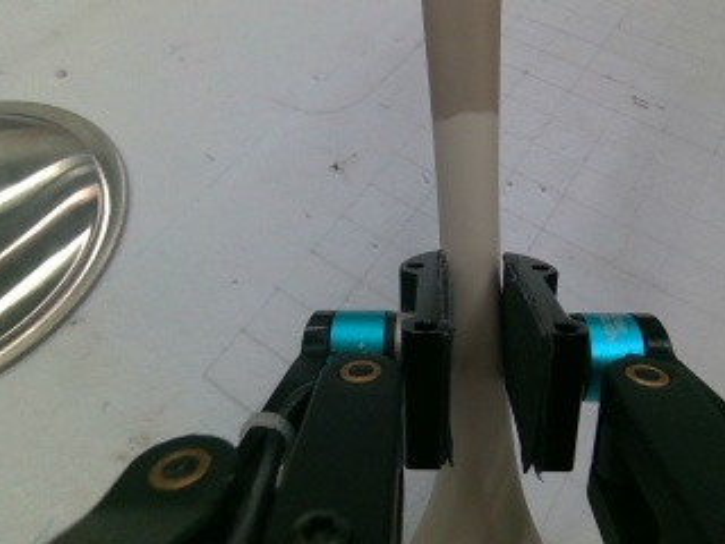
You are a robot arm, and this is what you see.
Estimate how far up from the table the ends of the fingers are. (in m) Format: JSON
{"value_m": 0.063}
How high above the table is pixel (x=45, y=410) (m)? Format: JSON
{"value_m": 0.000}
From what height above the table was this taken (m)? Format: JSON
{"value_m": 0.166}
